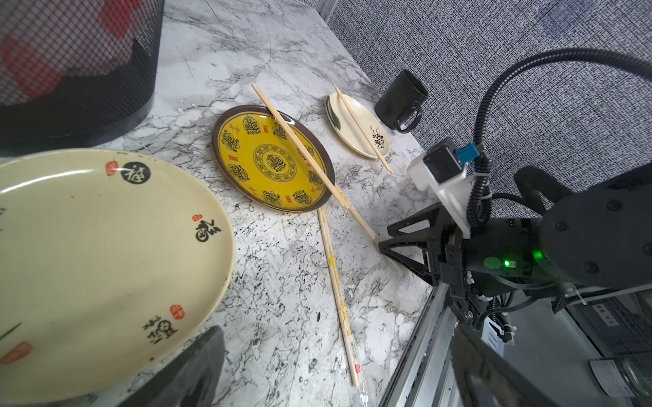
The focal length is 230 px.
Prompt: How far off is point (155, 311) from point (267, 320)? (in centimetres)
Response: 7.8 cm

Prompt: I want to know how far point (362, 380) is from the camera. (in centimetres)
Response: 21.1 cm

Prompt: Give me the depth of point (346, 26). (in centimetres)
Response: 69.1 cm

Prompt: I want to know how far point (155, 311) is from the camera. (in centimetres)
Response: 15.0 cm

